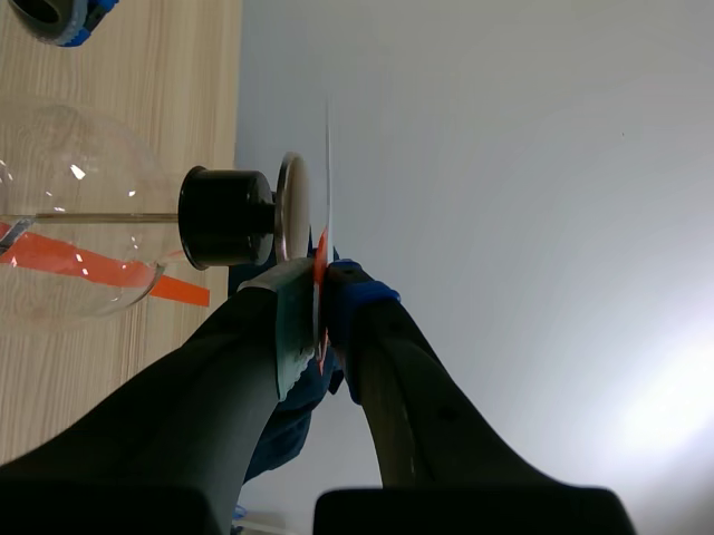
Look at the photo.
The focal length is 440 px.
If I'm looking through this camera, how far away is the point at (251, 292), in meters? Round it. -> Roughly 0.10 meters from the viewpoint.
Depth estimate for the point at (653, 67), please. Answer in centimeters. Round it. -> Depth: 85 centimeters.
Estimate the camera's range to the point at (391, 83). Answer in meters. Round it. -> About 0.87 meters from the camera.
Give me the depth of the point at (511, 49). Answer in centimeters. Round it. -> Somewhere near 84 centimeters.
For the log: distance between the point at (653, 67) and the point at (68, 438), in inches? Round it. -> Best guess: 42 inches.
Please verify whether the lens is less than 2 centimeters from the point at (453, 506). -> No
